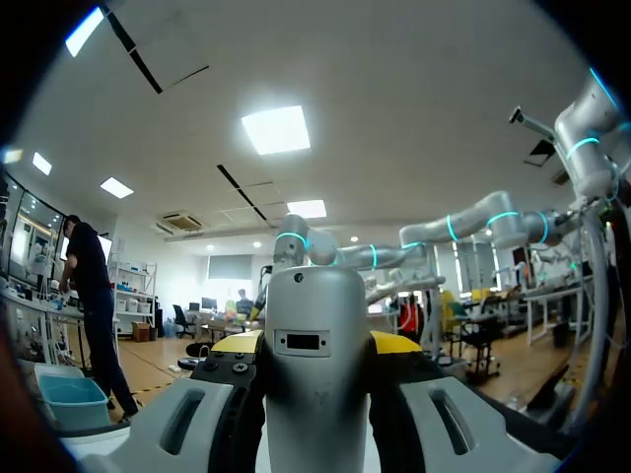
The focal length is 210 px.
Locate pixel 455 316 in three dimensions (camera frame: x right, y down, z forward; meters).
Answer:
(1.638, 0.884, 2.030)

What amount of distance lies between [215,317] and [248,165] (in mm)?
1878

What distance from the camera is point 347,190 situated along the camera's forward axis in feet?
10.085

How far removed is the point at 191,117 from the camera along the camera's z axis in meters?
1.489

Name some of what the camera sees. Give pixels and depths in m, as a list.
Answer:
- probe (315,374): 0.074 m

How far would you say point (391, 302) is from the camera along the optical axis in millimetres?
4711

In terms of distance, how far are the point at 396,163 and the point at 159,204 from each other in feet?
12.955

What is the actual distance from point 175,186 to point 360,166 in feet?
8.850

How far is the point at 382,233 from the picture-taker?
4519 mm

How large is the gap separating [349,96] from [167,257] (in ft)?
17.752

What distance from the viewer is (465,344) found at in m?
2.504

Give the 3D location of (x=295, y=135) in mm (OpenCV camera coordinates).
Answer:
(-253, -1089, 1889)

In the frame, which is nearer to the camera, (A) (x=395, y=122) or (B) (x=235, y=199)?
(A) (x=395, y=122)

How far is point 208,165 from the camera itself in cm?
223.5

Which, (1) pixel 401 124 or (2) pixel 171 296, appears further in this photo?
(2) pixel 171 296

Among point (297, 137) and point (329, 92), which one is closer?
point (329, 92)

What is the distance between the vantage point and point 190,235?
4.367 m

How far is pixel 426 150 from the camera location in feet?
6.958
